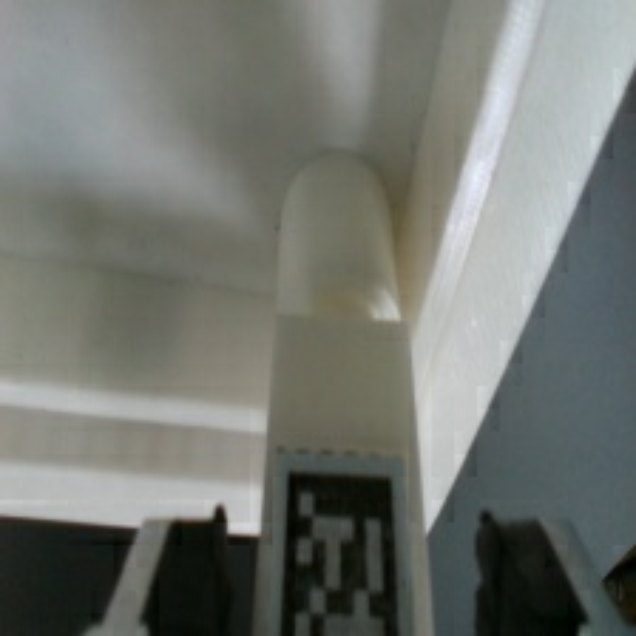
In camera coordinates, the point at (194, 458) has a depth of 13.7 centimetres.
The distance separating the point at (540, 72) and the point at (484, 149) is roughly 1.2 centimetres.
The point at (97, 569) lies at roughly 22.2 centimetres from the camera.
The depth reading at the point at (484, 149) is 8.8 centimetres.
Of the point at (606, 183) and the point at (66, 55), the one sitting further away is the point at (606, 183).
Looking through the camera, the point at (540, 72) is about 8.2 centimetres away.
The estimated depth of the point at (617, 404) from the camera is 18.3 centimetres.
